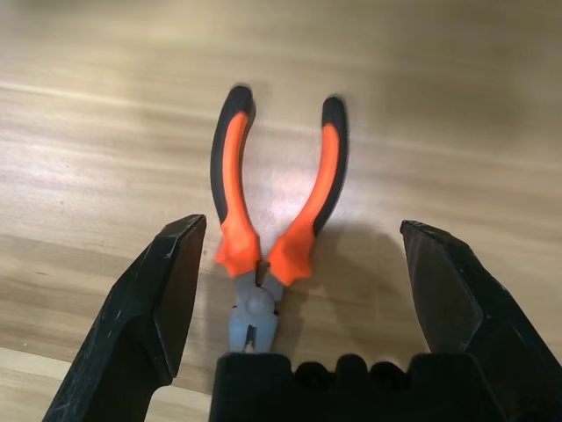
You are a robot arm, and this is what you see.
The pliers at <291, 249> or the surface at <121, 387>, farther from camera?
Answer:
The pliers at <291, 249> is farther.
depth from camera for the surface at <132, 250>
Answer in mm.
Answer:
Roughly 182 mm from the viewpoint.
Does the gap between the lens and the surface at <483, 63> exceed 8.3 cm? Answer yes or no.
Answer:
Yes.
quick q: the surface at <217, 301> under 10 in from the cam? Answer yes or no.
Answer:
Yes.
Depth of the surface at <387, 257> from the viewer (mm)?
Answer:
The camera is 169 mm from the surface at <387, 257>.
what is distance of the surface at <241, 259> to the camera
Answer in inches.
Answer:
Roughly 6.5 in from the viewpoint.
